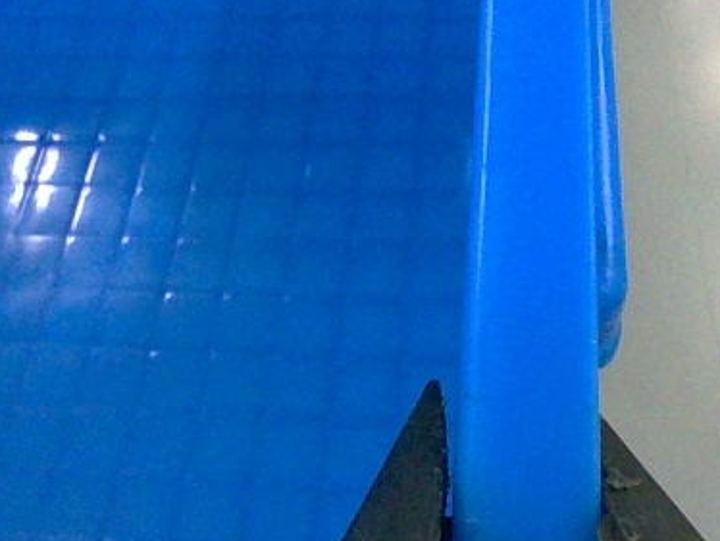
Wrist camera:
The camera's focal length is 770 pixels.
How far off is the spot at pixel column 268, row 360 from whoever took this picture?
Roughly 0.260 metres from the viewpoint.

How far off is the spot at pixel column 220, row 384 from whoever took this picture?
Roughly 0.259 metres from the viewpoint.

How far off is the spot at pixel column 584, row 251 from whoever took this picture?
Roughly 0.089 metres from the viewpoint.

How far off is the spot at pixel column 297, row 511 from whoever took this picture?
Roughly 0.236 metres from the viewpoint.

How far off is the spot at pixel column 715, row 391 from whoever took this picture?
Roughly 1.198 metres from the viewpoint.

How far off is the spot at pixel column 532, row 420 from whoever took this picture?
Roughly 0.078 metres from the viewpoint.

